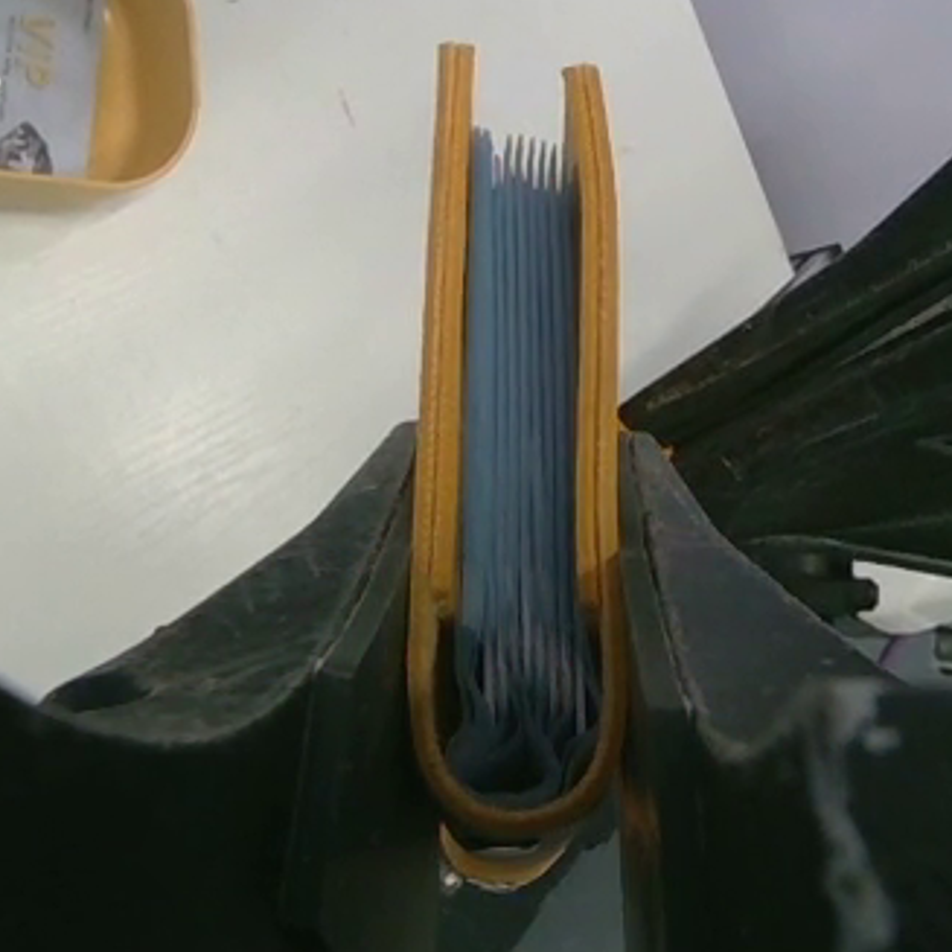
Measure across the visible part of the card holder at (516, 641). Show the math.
Actual size: about 1.8 cm
Edges: (417, 464), (612, 464)
Apparent size = 612 - 417 = 195 px
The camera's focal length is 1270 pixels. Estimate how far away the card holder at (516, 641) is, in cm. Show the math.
Depth = focal length * actual size / apparent size = 1270 * 1.8 / 195 = 11.7 cm
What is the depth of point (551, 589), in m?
0.117
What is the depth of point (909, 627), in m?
0.531
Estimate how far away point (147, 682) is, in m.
0.074
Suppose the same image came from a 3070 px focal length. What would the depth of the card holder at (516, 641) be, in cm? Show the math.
Depth = focal length * actual size / apparent size = 3070 * 1.8 / 195 = 28.3 cm
